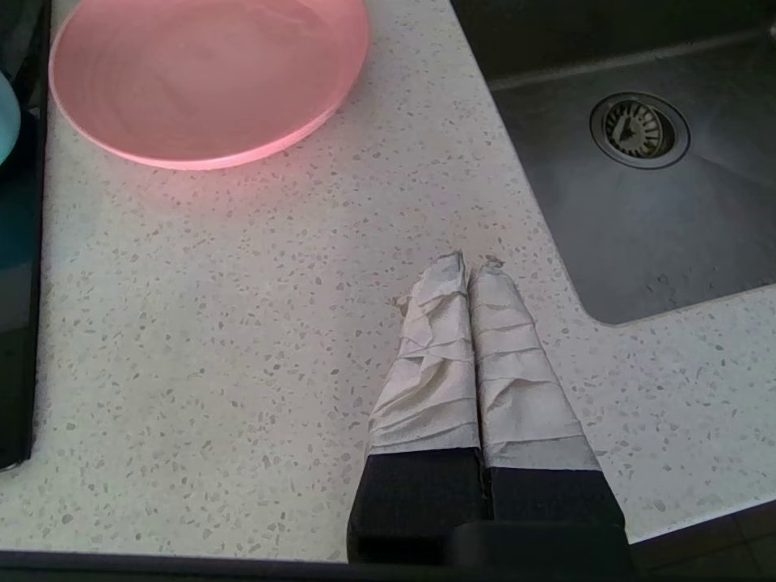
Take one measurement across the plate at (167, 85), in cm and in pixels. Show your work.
Actual size ≈ 18.7 cm
Opposite edges: (51, 85), (353, 85)
Size in pixels = 353 − 51 = 302 px
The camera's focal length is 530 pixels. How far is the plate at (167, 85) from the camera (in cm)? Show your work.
Depth = focal length × actual size / size in pixels = 530 × 18.7 / 302 = 32.8 cm
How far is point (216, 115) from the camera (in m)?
0.347
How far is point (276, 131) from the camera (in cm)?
33.1
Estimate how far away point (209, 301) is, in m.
0.287
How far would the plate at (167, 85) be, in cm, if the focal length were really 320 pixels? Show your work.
Depth = focal length × actual size / size in pixels = 320 × 18.7 / 302 = 19.8 cm
